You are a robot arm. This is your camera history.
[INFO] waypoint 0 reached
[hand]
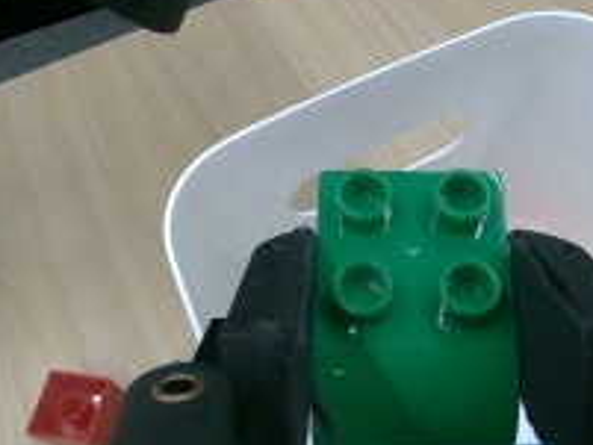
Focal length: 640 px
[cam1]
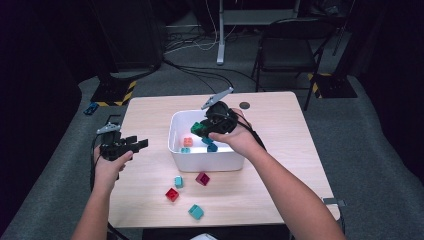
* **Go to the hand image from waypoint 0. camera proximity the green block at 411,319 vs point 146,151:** green block at 411,319
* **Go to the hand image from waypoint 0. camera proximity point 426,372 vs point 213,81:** point 426,372
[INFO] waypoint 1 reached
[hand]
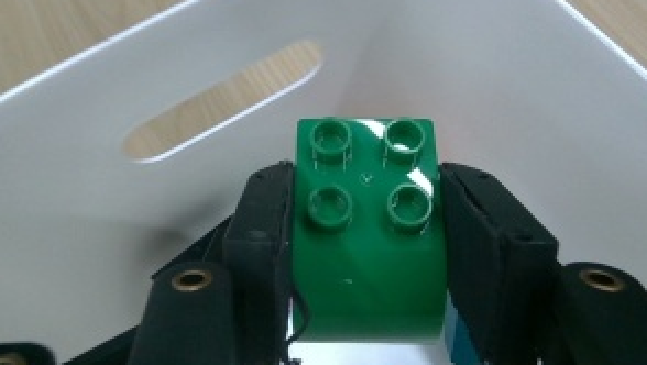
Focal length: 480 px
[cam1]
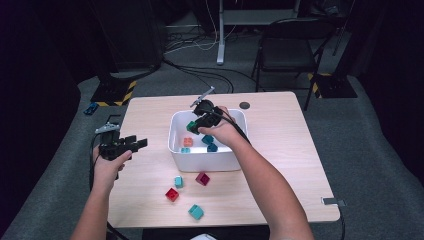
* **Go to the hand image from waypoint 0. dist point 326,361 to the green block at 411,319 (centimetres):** 1.3
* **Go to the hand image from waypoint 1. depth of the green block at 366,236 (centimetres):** 9.3
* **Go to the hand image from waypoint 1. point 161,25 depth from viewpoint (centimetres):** 13.6
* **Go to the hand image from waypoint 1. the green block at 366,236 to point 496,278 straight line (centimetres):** 2.7
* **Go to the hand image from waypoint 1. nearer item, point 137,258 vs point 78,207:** point 78,207
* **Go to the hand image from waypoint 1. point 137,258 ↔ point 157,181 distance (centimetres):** 4.6
